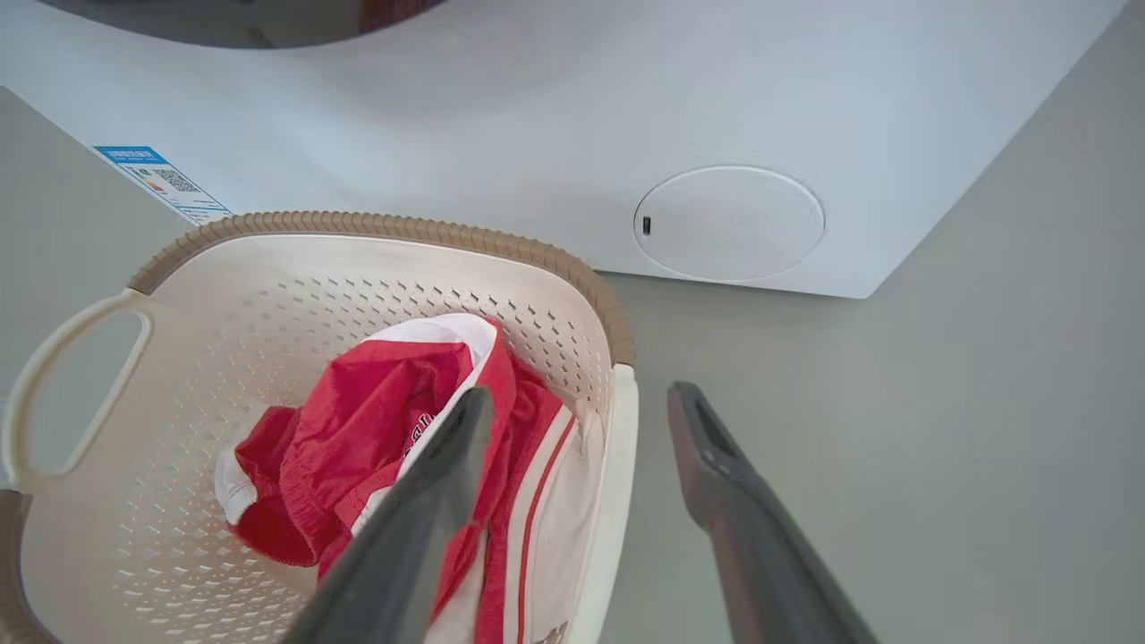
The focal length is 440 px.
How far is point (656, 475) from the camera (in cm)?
28.2
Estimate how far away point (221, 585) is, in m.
0.25
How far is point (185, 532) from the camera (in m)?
0.25
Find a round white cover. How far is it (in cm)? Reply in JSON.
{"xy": [728, 224], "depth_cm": 26.6}
